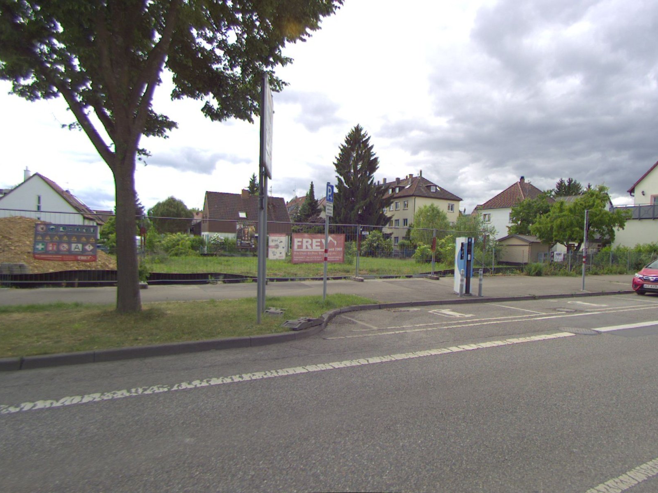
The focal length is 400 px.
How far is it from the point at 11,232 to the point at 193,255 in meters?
12.9

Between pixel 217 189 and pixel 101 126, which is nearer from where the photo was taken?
pixel 101 126

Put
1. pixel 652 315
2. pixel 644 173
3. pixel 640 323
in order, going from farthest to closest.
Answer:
pixel 644 173, pixel 652 315, pixel 640 323

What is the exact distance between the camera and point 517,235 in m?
35.4

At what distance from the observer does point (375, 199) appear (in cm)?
5991

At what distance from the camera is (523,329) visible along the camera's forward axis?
24.0ft

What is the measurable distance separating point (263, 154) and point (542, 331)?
19.5 ft

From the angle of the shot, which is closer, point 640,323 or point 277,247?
point 640,323

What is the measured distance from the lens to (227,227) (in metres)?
54.8

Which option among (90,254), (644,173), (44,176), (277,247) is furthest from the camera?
(44,176)

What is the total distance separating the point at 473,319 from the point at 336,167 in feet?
190

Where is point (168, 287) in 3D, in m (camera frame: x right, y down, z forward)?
(-4.40, 1.09, 11.49)

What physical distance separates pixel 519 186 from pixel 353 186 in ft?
78.4

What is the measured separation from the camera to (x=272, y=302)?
865 cm

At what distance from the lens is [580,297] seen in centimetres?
1246

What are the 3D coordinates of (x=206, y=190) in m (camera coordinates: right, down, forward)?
(-16.79, -7.36, 57.09)

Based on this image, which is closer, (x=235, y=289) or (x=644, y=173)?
(x=235, y=289)

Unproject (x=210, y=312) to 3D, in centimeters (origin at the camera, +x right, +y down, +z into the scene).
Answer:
(-218, 118, 766)

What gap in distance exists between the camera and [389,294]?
36.9ft

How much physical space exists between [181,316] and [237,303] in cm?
191

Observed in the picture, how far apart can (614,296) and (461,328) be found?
896 cm

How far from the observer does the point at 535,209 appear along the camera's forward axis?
3849 cm

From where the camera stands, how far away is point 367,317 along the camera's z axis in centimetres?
848
